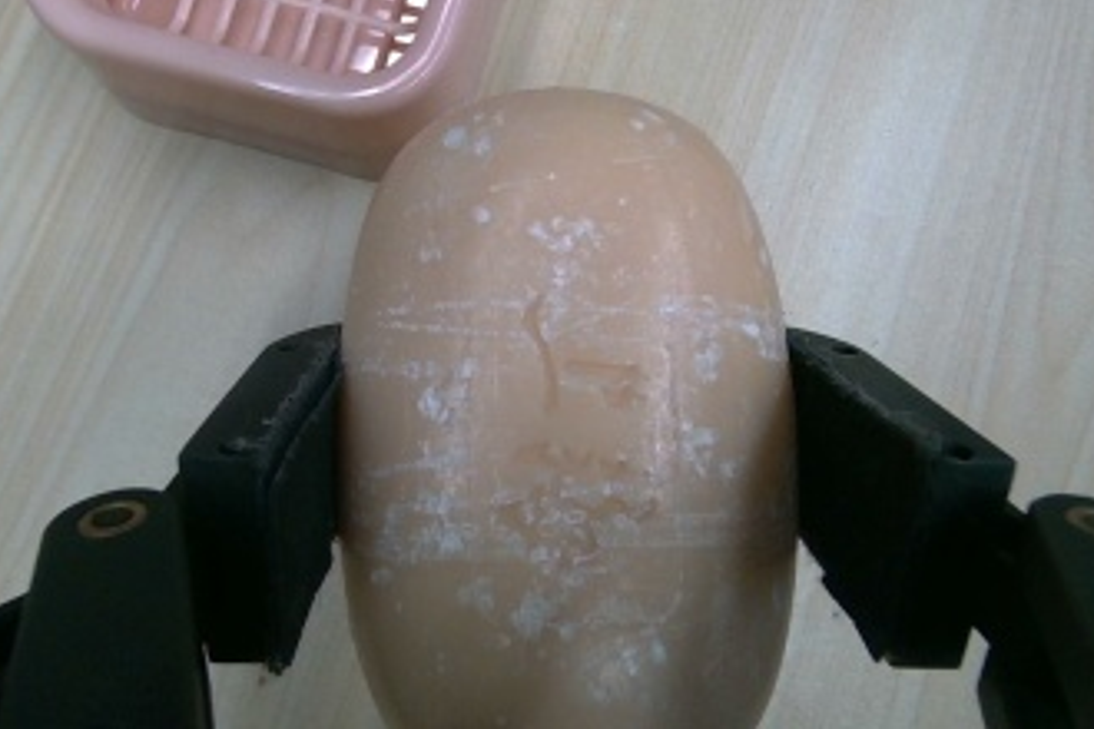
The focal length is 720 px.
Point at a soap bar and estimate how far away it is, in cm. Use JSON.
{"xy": [568, 505], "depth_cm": 7.1}
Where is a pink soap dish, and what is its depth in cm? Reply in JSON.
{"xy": [286, 41], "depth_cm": 14.6}
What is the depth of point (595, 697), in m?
0.069
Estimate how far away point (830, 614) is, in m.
0.153
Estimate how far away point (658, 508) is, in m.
0.072
